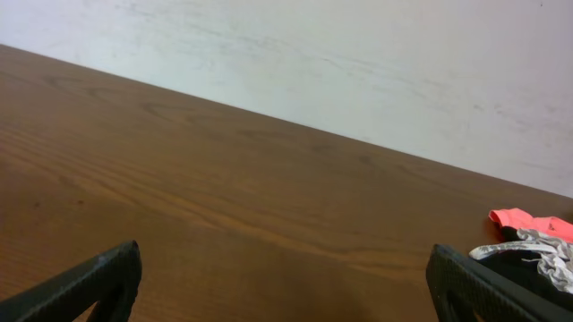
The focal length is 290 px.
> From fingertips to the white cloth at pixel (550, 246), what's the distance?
About 41.5 cm
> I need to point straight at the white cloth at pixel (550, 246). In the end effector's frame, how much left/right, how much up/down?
Right: 32.0 cm; down: 16.8 cm
